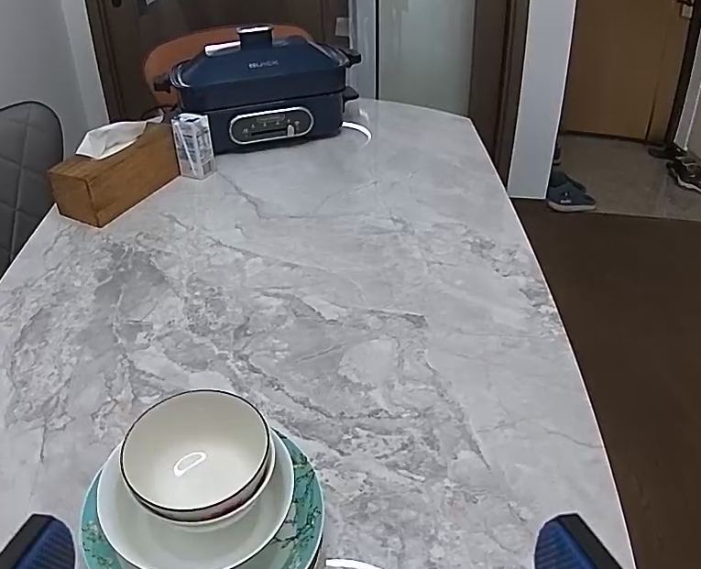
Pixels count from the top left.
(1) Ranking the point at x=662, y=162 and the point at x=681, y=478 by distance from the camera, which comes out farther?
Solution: The point at x=662, y=162 lies farther out.
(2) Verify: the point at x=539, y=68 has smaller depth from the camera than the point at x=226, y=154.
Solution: no
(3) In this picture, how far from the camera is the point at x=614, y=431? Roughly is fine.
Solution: About 1.6 m.
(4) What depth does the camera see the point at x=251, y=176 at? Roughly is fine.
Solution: Its depth is about 1.0 m.
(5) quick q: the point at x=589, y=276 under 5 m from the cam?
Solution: yes
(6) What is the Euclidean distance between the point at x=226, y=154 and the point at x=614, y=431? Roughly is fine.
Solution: Approximately 1.4 m.
